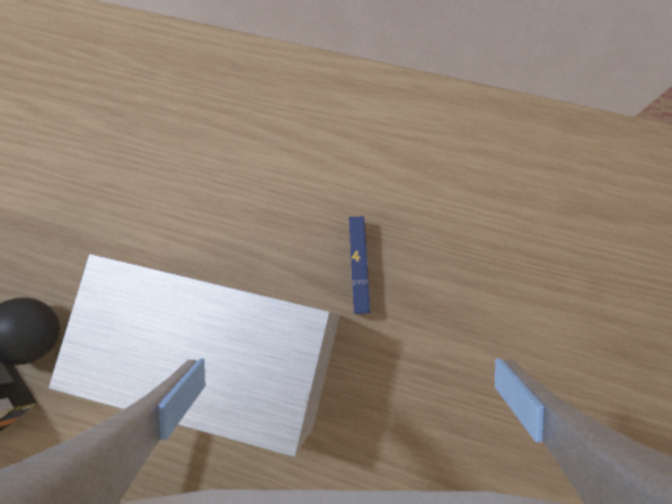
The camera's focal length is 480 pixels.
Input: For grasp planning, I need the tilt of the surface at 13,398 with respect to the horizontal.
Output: 90°
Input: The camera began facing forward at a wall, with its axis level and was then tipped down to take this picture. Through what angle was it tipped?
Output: 80°
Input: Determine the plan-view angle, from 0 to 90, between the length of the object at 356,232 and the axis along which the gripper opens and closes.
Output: 87°
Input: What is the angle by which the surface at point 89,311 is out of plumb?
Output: 90°
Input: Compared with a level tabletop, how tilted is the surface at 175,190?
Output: 0°
